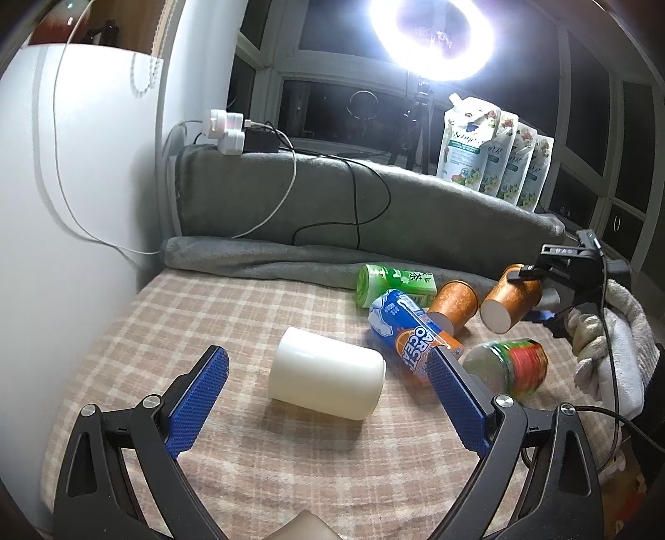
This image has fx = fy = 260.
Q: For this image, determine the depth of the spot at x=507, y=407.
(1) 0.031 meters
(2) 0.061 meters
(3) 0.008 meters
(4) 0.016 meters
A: 2
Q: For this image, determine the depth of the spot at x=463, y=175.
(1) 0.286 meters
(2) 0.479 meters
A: 2
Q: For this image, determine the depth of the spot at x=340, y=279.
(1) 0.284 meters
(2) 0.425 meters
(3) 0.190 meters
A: 2
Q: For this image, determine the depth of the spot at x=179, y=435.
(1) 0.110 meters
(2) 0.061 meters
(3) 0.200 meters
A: 2
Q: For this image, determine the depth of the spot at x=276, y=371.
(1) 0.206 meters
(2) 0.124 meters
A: 1
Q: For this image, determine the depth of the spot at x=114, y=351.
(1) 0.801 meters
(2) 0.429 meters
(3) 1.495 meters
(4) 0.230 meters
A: 4
